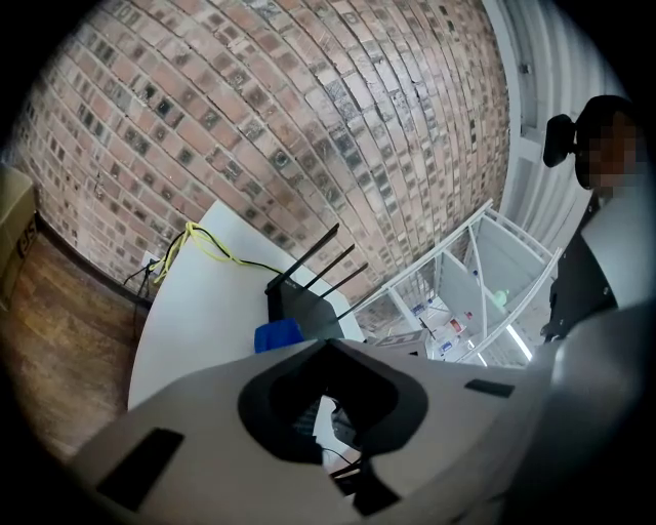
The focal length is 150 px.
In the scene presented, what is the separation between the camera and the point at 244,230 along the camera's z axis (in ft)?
1.409

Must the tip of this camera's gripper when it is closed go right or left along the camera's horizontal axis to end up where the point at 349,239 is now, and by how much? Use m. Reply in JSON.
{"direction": "right", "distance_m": 0.089}

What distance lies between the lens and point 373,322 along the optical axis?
4.751 feet

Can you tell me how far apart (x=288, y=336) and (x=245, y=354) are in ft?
0.259

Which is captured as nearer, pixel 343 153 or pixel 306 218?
pixel 343 153

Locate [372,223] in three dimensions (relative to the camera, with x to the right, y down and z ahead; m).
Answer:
(0.197, -0.155, 0.638)

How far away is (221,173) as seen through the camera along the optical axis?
354mm

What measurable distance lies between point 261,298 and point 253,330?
0.082 metres

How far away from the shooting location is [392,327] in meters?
1.752

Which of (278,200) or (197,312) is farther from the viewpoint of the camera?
(278,200)

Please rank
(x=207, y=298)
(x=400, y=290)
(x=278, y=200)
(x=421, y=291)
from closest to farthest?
(x=207, y=298), (x=278, y=200), (x=400, y=290), (x=421, y=291)

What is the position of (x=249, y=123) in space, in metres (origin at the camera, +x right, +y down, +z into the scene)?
(-0.198, -0.351, 0.298)

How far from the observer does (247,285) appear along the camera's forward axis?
12.06 inches

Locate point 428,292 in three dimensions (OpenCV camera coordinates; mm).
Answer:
(1122, 370, 1497)

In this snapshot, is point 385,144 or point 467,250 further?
point 467,250

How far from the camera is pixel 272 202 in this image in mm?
459

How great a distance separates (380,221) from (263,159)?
51.0cm

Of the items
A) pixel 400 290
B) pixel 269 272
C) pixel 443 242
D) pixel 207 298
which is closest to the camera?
pixel 207 298

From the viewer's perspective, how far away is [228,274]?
0.277 meters

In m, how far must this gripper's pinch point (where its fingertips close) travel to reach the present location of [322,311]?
0.336

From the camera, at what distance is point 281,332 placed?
210 mm

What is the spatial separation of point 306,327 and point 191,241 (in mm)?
289

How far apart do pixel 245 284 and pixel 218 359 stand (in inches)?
6.48

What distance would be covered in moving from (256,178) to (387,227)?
1.869 ft

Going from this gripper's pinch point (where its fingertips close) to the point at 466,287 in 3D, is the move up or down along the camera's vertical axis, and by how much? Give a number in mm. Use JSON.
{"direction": "down", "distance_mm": 134}

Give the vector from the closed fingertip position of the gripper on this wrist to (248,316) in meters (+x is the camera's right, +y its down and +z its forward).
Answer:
(-0.152, 0.053, 0.149)

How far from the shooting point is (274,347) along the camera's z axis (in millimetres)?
198
